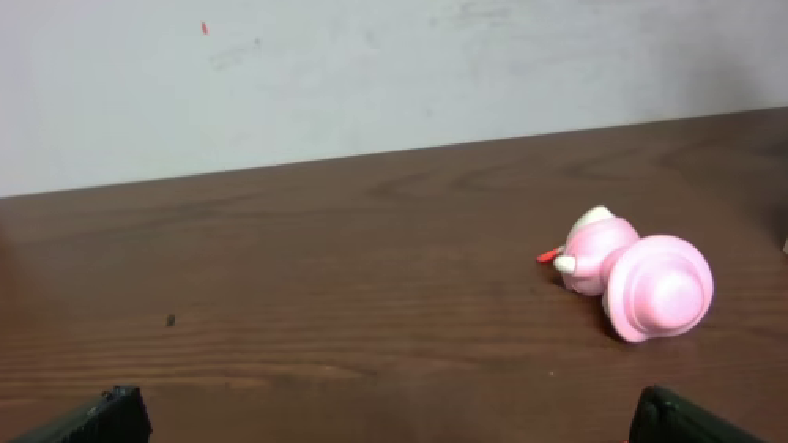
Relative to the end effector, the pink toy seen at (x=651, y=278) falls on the right.
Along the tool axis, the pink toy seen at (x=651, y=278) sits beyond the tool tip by 0.181 m.
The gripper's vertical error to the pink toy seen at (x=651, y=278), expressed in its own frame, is 0.080 m down.
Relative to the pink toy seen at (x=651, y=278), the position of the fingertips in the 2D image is lower.
